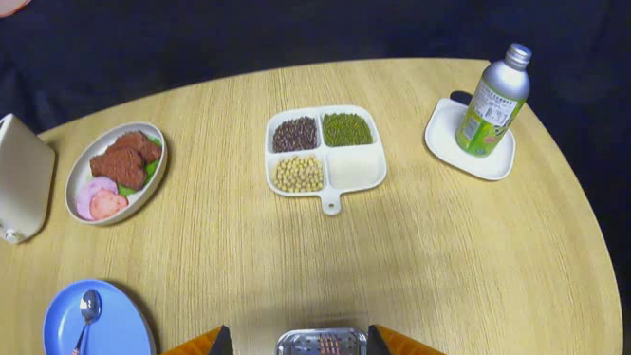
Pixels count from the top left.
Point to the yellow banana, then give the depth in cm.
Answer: I can't answer that: there isn't a yellow banana in the photo.
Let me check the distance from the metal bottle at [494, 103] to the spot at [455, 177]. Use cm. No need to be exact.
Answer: That's roughly 12 centimeters.
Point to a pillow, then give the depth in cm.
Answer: I can't spot any pillow.
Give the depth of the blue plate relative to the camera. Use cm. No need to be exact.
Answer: Around 27 centimeters.
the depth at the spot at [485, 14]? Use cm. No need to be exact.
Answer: That's 47 centimeters.
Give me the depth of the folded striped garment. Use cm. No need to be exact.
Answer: I can't tell, because I don't see any folded striped garment.
